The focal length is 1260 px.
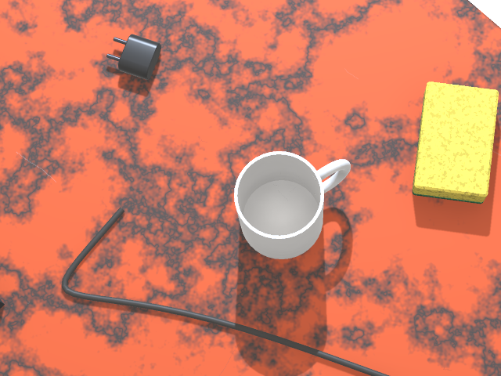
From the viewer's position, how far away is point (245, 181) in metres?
1.18

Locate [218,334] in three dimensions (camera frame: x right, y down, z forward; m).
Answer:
(-0.031, 0.143, 1.223)

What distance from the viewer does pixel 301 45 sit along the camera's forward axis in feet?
4.23

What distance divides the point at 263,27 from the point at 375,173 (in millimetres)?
192

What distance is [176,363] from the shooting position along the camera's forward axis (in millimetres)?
1218

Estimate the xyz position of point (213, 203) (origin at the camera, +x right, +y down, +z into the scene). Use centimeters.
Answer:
(-3.7, 1.5, 125.4)

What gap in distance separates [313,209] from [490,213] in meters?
0.17

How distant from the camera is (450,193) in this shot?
1219 mm

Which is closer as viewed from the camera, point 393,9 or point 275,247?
point 275,247

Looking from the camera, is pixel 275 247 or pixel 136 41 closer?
pixel 275 247

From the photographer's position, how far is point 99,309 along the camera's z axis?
123.4 centimetres

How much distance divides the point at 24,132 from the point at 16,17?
126 mm

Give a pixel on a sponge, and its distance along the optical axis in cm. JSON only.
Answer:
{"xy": [455, 142], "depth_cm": 122.2}

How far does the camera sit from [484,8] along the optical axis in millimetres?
2043

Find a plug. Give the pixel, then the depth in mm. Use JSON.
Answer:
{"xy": [138, 56], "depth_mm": 1270}

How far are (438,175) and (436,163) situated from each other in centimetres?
1.2

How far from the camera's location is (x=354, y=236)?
1239 millimetres

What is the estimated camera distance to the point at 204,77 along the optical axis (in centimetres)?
128.6
